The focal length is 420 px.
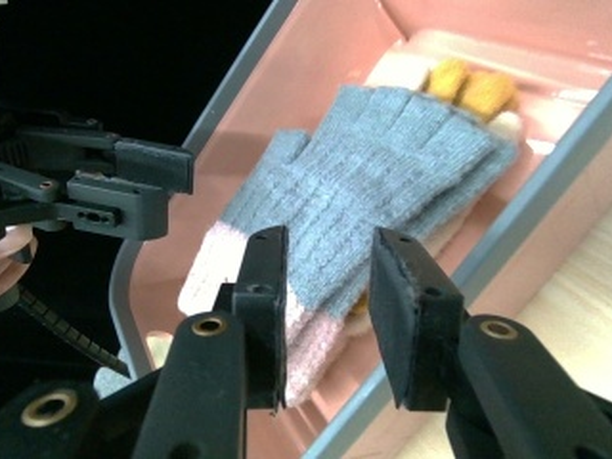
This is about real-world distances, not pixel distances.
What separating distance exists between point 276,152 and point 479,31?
13.7 cm

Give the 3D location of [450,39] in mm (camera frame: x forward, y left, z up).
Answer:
(262, -90, 119)

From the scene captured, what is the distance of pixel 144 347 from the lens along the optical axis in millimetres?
241

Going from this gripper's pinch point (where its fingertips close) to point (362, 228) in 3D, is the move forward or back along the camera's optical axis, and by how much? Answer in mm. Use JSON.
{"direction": "forward", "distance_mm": 56}

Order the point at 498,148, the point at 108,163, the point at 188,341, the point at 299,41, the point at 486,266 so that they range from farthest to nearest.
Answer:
the point at 299,41 → the point at 108,163 → the point at 498,148 → the point at 486,266 → the point at 188,341

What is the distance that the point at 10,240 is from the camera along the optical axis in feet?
0.642

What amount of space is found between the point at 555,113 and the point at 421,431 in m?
0.167

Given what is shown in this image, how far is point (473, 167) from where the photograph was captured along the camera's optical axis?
170 millimetres

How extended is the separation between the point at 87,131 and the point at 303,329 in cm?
15.7

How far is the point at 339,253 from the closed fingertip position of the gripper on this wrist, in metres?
0.058

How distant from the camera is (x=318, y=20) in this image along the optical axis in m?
0.257

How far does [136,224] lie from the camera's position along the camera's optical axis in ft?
0.577

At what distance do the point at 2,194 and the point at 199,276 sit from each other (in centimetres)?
9.6

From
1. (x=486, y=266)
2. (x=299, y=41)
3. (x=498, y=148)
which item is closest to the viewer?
(x=486, y=266)

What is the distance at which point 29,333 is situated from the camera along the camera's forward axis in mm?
1121

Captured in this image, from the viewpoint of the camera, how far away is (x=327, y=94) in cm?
29.0

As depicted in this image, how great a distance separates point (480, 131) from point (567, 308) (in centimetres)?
8.5

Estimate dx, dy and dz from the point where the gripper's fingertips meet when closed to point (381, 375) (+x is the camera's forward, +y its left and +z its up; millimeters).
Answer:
(15, -19, -38)

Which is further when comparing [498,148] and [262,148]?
[262,148]

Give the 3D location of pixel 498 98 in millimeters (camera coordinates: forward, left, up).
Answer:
(205, -93, 64)

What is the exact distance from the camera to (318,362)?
0.189m

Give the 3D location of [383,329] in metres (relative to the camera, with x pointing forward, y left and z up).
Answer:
(0.091, -0.017, -0.022)

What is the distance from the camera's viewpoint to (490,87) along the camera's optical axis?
0.206m

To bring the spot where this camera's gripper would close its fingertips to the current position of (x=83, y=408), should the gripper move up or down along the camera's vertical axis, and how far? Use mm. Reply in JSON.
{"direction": "down", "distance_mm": 17}

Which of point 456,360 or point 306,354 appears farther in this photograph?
point 306,354

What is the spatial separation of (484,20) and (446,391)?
0.225 meters

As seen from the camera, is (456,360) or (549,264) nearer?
(456,360)
